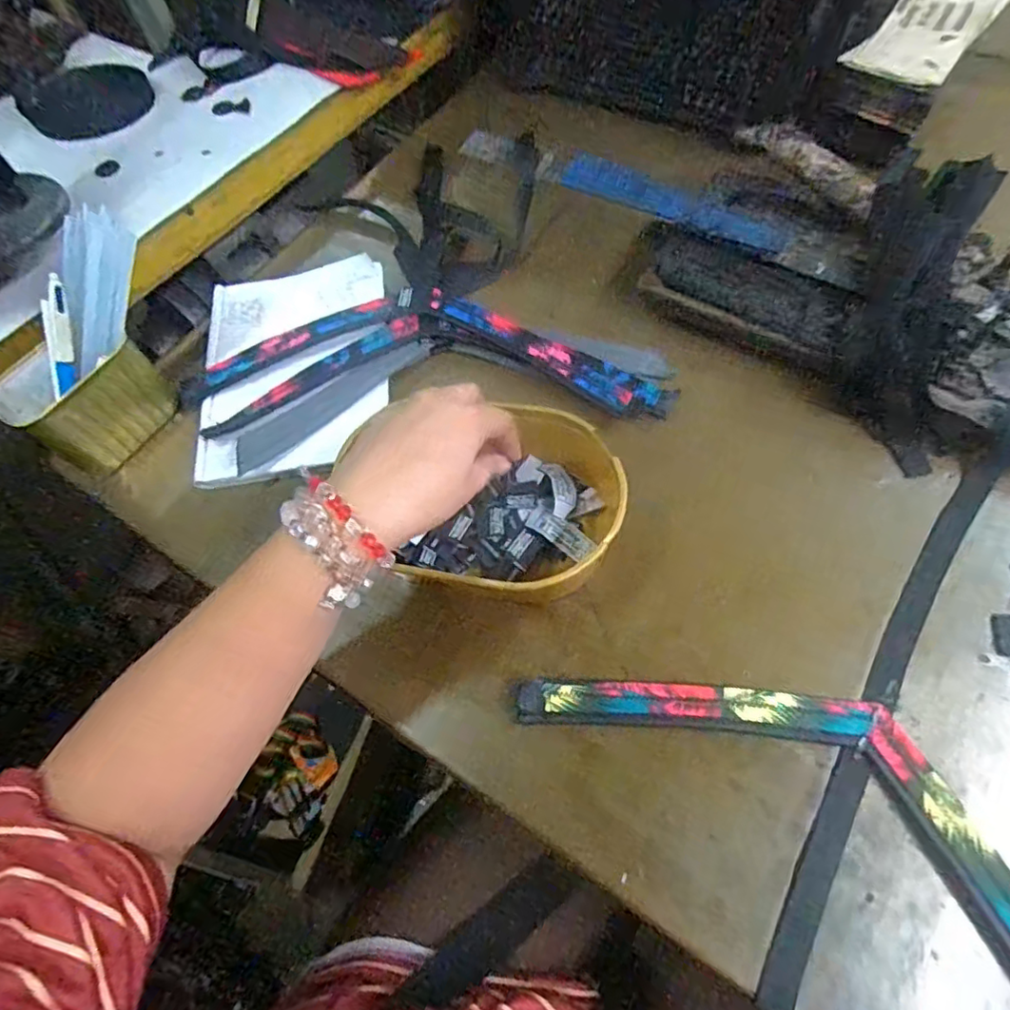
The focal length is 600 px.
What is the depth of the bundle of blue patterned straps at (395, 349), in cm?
48.1
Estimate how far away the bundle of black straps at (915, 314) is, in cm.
42.4
